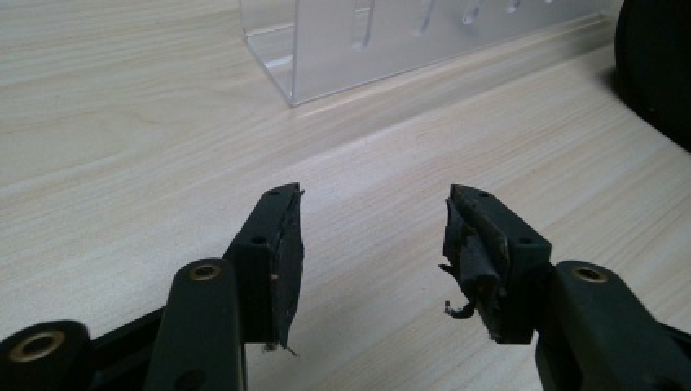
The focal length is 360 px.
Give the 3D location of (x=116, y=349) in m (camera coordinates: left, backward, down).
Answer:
(0.041, -0.062, 0.027)

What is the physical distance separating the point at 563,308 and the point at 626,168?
0.195m

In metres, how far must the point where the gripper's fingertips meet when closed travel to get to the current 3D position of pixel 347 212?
0.049

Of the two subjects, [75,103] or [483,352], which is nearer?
[483,352]

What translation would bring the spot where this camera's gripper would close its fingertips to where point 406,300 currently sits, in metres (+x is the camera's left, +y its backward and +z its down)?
(-0.015, -0.031, 0.035)

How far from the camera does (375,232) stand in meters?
0.159

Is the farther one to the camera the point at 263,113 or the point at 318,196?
the point at 263,113

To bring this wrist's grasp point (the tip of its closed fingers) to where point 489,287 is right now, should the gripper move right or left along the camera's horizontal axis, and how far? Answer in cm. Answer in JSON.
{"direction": "right", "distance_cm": 2.2}

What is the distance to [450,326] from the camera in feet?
0.464

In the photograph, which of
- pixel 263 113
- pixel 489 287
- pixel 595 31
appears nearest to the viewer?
pixel 489 287

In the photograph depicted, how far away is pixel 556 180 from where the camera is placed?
193 millimetres

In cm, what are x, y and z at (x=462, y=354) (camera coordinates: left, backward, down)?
(-4.5, -13.6, 6.1)

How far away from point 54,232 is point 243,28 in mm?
145

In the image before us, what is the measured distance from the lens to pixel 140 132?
0.167 meters

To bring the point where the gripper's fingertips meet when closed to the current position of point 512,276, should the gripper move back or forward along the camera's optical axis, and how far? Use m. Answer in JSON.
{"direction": "back", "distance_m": 0.040}

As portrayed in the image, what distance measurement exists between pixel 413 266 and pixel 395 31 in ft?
0.395

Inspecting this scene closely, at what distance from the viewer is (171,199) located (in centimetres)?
15.2

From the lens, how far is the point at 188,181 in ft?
0.517

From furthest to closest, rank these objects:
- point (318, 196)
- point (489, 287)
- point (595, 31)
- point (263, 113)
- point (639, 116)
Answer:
point (595, 31) → point (639, 116) → point (263, 113) → point (318, 196) → point (489, 287)

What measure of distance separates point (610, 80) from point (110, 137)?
31.9 cm

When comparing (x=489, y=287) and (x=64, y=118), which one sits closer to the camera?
(x=489, y=287)

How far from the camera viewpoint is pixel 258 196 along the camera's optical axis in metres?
0.159

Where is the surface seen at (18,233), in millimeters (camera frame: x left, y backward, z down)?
(125, -135, 15)

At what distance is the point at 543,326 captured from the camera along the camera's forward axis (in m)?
0.072

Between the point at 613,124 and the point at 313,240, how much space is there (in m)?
0.212

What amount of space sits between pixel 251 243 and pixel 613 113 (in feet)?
0.860

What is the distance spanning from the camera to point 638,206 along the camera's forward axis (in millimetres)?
192
